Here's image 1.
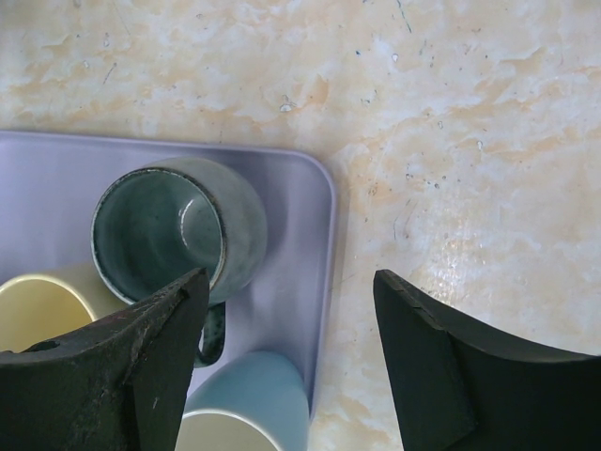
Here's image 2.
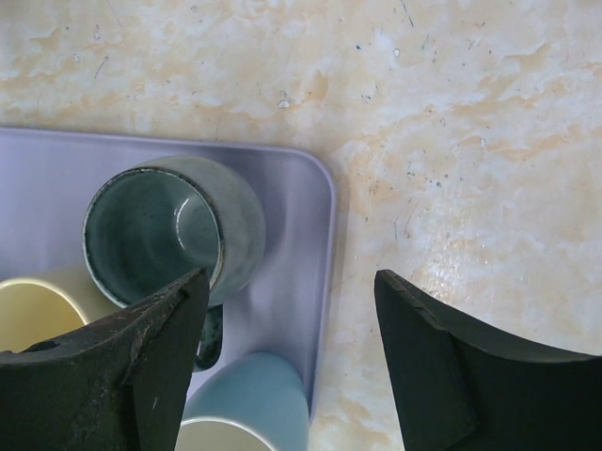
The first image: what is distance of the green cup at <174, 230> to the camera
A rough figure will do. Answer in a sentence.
Its depth is about 274 mm.
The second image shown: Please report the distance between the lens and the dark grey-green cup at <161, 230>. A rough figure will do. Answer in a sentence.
The camera is 260 mm from the dark grey-green cup at <161, 230>.
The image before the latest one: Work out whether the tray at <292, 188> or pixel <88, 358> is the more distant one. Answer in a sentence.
I'd go with the tray at <292, 188>.
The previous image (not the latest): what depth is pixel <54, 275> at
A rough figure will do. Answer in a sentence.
It's 199 mm away.
